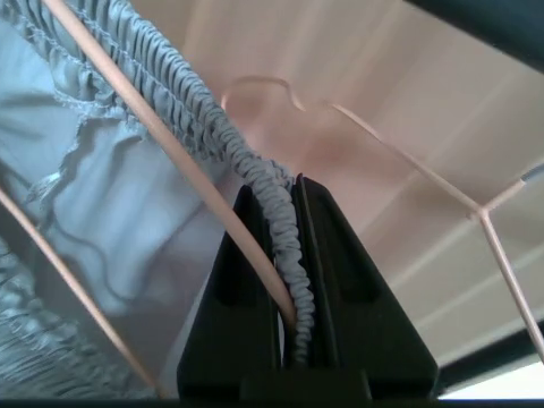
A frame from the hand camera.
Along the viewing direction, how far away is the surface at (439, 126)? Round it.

0.51 m

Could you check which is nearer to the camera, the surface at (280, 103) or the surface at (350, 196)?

the surface at (280, 103)

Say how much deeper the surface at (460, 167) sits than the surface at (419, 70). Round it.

0.15 m

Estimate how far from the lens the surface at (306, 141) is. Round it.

0.52 m

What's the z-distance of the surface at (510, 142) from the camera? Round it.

0.55 m

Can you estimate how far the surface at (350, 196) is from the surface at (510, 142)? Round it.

0.24 m

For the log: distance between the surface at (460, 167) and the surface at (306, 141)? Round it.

0.25 m

